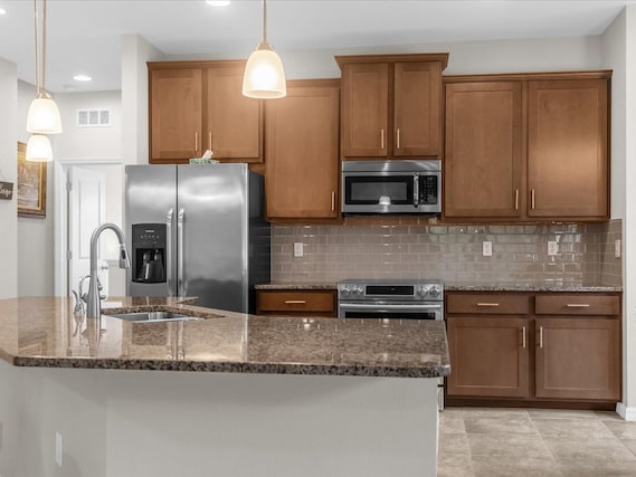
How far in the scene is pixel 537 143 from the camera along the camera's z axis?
4.83 m

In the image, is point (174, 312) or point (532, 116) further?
point (532, 116)

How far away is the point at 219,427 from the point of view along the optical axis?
2087 mm

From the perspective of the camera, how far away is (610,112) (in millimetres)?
4784

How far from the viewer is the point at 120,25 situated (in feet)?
15.7

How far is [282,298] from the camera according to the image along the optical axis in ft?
15.7

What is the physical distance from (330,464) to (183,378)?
524mm

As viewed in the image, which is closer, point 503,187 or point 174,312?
point 174,312

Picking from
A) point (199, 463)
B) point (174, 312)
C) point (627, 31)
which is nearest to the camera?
point (199, 463)

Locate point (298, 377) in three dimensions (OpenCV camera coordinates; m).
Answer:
(-0.06, 0.42, 2.05)

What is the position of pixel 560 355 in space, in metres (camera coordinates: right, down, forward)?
(1.67, 0.81, 4.60)

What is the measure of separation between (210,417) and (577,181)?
3.61m

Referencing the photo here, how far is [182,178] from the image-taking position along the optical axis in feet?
15.2

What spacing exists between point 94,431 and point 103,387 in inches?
7.4

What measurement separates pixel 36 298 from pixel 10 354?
1.81 metres

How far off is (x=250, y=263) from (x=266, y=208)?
0.55m

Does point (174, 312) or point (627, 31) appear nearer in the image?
point (174, 312)

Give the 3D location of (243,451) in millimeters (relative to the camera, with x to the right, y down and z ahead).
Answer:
(-232, 662, 2081)

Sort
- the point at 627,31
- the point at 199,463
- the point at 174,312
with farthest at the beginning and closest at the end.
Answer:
1. the point at 627,31
2. the point at 174,312
3. the point at 199,463

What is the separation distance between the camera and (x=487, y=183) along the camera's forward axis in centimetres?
487

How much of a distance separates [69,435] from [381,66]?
345 centimetres

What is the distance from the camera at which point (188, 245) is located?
4.62 m

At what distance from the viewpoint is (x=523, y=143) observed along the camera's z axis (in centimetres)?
485
